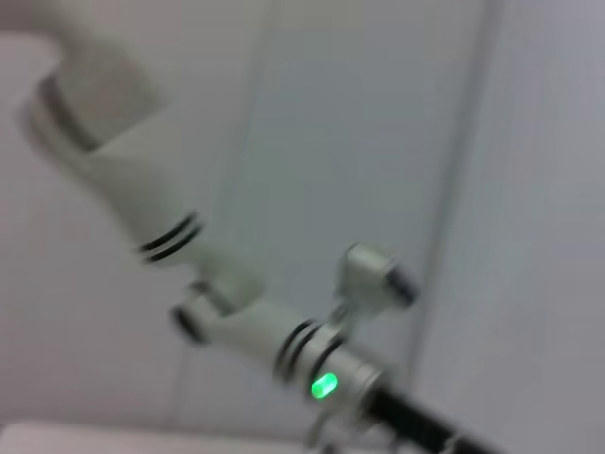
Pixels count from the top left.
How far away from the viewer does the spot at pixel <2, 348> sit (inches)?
31 in
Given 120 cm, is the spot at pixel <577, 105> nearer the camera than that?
Yes
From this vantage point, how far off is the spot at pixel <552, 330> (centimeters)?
77 cm
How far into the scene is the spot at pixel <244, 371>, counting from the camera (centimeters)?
88 cm
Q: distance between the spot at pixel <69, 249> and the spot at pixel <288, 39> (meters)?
0.44 m
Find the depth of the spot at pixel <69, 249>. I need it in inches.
32 in
